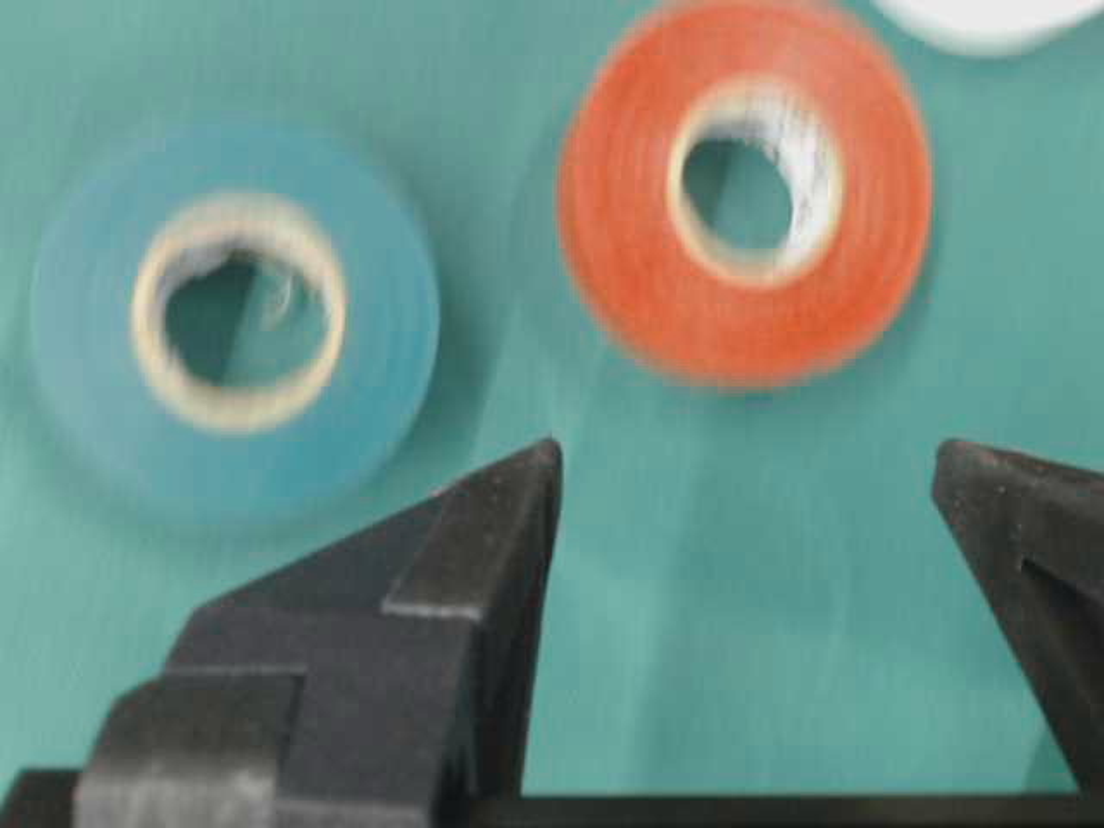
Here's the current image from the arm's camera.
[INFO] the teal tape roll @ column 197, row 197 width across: 0.07 metres
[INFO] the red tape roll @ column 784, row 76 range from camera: 0.22 metres
